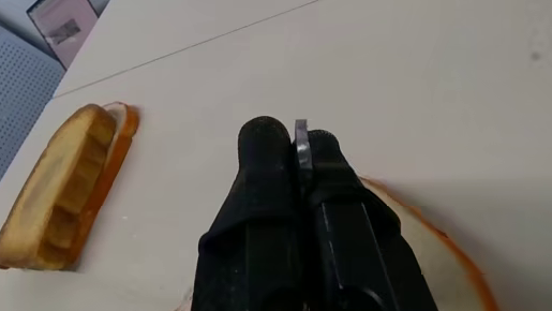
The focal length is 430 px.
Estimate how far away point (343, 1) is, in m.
0.240
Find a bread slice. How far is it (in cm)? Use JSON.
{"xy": [46, 230], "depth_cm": 28.0}
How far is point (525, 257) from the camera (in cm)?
11.5
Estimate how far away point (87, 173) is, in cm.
31.0
